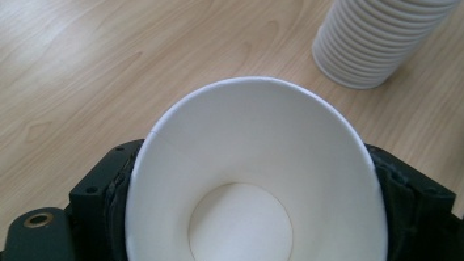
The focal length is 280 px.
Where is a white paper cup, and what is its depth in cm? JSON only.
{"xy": [256, 224], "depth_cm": 12.6}
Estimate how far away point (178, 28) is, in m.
0.256
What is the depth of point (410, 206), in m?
0.068
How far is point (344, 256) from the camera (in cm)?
8.2
